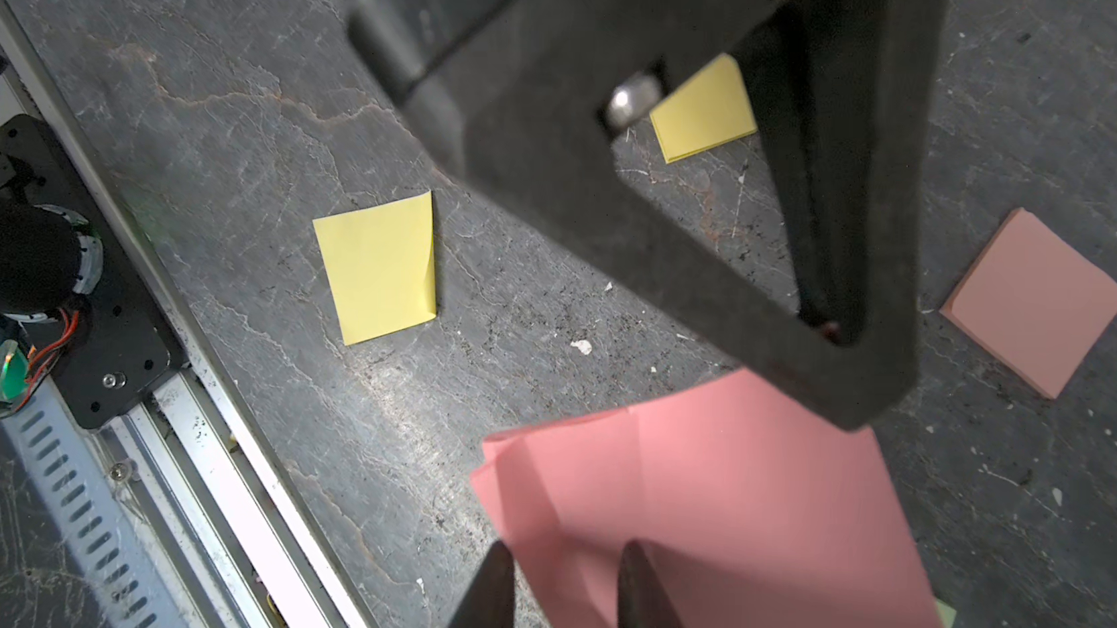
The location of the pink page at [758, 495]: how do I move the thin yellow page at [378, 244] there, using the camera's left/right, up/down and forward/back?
Right by 0.157 metres, then down by 0.069 metres, then back by 0.202 metres
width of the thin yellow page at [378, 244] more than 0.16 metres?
No
